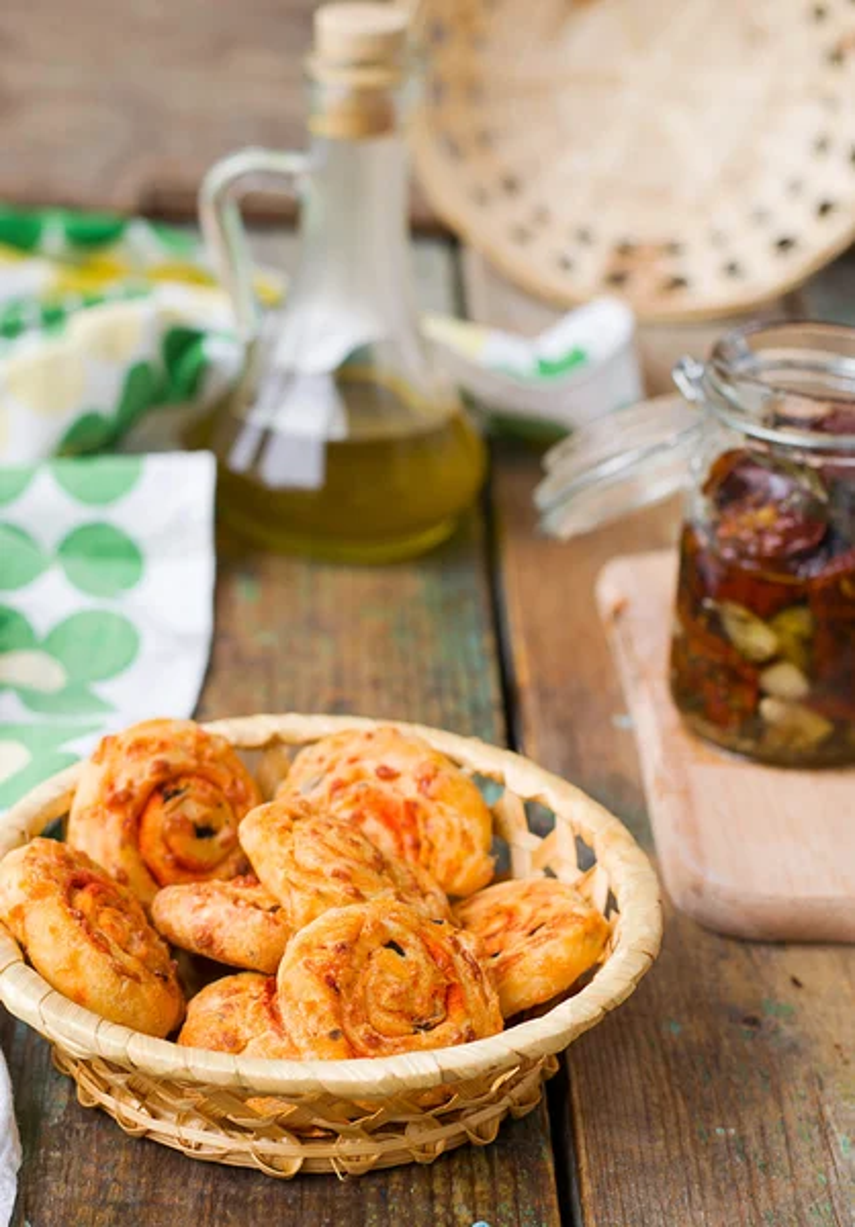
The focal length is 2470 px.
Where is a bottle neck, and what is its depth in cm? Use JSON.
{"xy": [356, 248], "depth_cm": 99.7}
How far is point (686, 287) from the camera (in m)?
1.254
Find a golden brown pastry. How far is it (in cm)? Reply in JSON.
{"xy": [383, 984], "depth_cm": 71.2}
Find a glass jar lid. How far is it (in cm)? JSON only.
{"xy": [618, 465], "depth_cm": 91.9}
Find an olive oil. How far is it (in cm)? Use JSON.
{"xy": [348, 479], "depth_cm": 100.0}
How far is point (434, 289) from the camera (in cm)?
130.3
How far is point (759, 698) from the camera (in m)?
0.882
